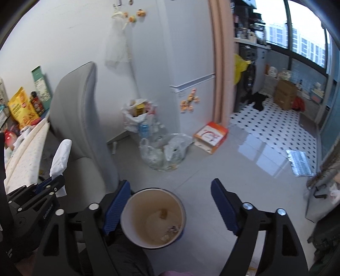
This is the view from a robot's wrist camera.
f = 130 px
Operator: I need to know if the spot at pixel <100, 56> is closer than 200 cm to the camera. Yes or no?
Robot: yes
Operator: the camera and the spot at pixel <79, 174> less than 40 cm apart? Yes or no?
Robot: no
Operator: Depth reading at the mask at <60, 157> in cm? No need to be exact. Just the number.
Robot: 16
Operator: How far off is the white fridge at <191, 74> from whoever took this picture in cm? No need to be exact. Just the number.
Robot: 76
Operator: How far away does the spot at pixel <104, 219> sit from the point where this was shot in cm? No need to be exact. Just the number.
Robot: 6
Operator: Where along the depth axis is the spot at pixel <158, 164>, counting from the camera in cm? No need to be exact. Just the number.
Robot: 98
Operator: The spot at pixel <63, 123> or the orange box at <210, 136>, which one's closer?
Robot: spot at pixel <63, 123>
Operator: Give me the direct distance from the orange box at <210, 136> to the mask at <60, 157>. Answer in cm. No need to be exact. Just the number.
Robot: 107
